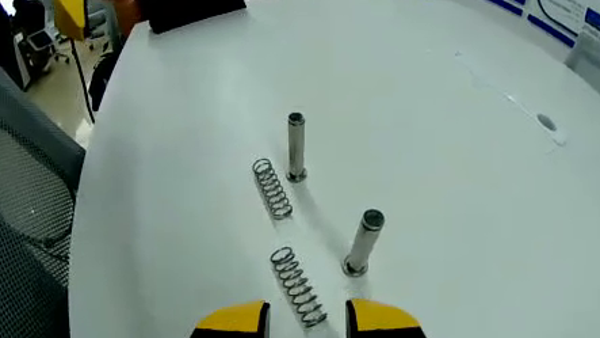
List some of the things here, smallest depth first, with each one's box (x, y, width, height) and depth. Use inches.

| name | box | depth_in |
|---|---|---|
| metal pin | [343, 209, 42, 68] | 6.6 |
| metal spring | [270, 246, 56, 82] | 7.0 |
| metal spring | [252, 157, 41, 63] | 8.2 |
| metal pin | [287, 113, 19, 69] | 8.8 |

